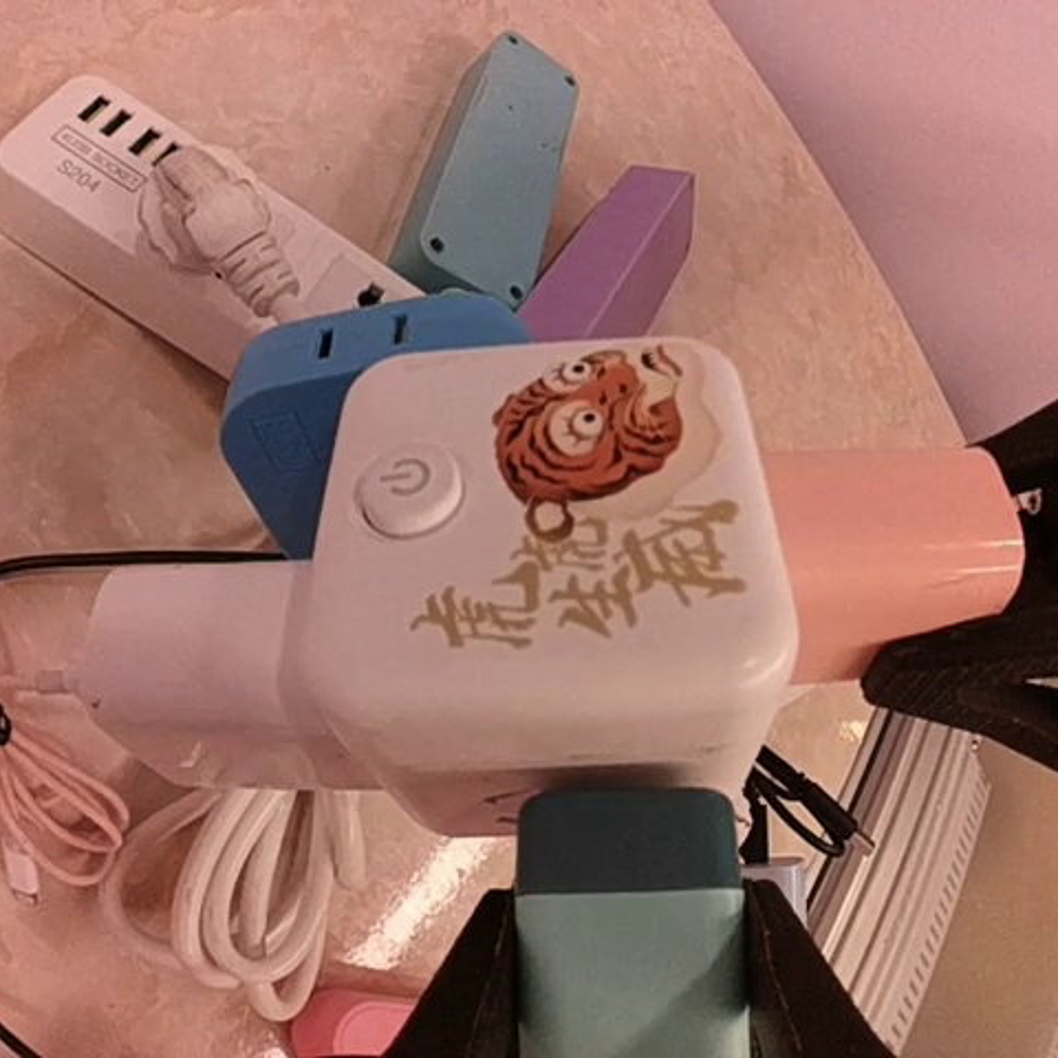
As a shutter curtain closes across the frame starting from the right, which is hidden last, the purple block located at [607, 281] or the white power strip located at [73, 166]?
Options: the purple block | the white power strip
the white power strip
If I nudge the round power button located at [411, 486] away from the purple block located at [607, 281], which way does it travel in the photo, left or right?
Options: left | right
left
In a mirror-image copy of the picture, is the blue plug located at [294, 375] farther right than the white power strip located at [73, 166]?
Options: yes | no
no
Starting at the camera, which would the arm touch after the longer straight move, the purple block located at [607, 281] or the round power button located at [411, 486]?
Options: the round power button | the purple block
the purple block
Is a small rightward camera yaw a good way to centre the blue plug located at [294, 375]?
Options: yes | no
no
